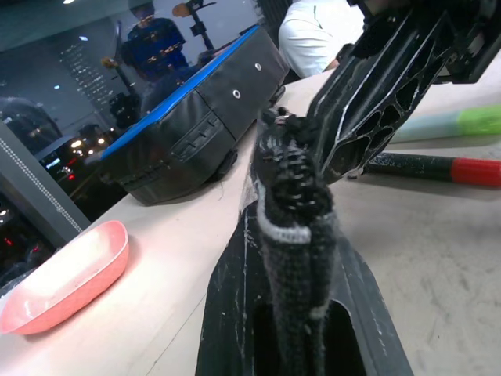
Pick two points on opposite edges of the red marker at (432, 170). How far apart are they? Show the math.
Actual size ≈ 1.8 cm
Opposite edges: (432, 179), (434, 156)
Size in the image = √((434 − 432)² + (179 − 156)²) = 23 px
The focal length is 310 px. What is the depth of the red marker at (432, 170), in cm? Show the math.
Distance from the camera = focal length × actual size ÷ size in the image = 310 × 1.8 ÷ 23 = 24.3 cm
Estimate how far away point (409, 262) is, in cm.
18.6
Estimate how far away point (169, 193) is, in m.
0.477
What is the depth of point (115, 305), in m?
0.324
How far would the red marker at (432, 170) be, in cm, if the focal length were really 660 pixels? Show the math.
Distance from the camera = focal length × actual size ÷ size in the image = 660 × 1.8 ÷ 23 = 51.7 cm
